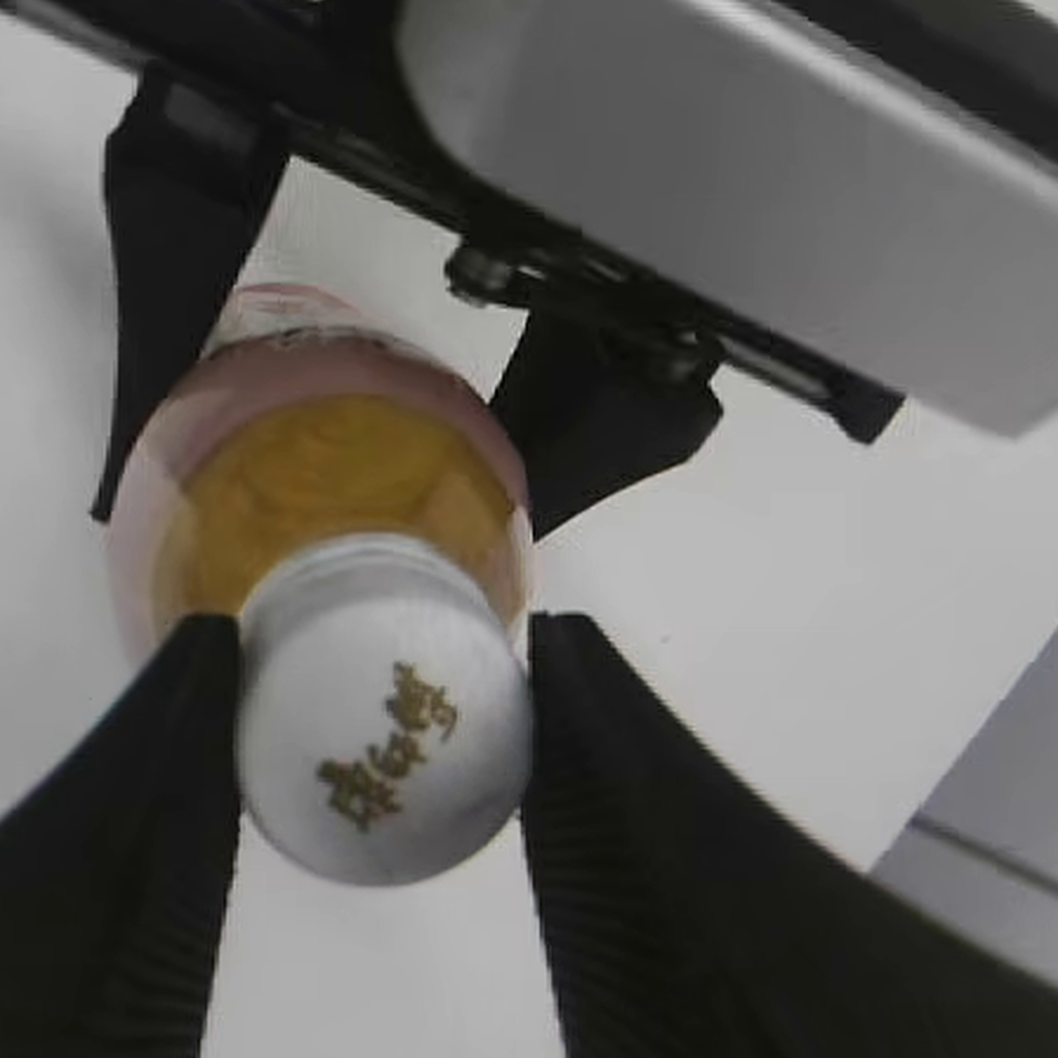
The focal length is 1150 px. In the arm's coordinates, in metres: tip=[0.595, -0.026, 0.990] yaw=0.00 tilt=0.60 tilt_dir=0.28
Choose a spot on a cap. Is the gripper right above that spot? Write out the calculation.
Cap: at (387, 736)
Going straight down, the gripper lands at: (387, 711)
Gap right in the picture ≈ -0.009 m
Gap up in the picture ≈ 0.006 m (measured parallel to the ground, though from here the point appears below the landing spot)
Picture right, in the arm's axes = (cos(yaw), sin(yaw)) = (cos(0.00), sin(0.00)) = (1.000, 0.000)
Picture up, in the arm's axes = (-sin(yaw), cos(yaw)) = (0.000, 1.000)
Move = gap right × picture right + gap up × picture up = -0.009 × (1.000, 0.000) + 0.006 × (0.000, 1.000) = (-0.009, 0.006) m
New position = tip + move = (0.595, -0.026) + (-0.009, 0.006) = (0.586, -0.020) m
Distance to move = √((-0.009)² + 0.006²) = 0.011 m
Lined up (within 0.02 m)? 0.011 < 0.02, so yes
